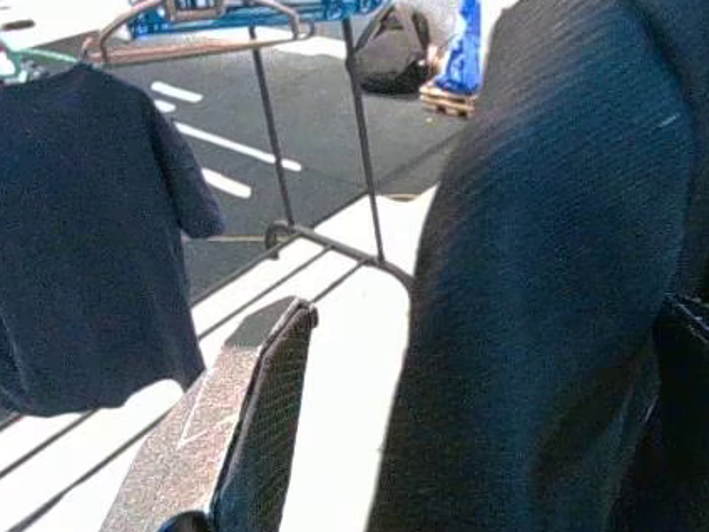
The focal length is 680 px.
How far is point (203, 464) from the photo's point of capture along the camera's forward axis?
0.074 m

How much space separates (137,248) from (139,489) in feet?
2.850

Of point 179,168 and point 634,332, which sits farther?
point 179,168

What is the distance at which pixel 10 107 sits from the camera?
843mm

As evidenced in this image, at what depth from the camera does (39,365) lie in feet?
3.031

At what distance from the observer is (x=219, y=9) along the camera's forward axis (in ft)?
2.918

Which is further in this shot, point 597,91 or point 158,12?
point 158,12

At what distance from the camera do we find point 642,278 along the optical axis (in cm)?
8.7

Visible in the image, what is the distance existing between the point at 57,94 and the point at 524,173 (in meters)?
0.877

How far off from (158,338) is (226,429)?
0.886 meters

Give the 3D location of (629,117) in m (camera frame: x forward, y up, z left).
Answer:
(0.081, 0.019, -0.034)

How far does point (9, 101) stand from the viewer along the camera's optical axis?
0.842 metres

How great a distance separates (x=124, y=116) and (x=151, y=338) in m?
0.290

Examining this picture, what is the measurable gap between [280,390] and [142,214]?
0.851 meters

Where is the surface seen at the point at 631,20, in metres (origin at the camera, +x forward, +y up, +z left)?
(0.083, 0.032, -0.036)

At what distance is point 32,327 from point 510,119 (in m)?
0.940

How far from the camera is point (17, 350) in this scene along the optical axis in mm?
900

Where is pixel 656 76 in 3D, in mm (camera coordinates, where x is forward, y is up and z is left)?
(83, 25, -39)

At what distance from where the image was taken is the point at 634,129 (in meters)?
0.081

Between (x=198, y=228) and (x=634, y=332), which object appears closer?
(x=634, y=332)

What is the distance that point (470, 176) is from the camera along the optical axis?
3.09 inches
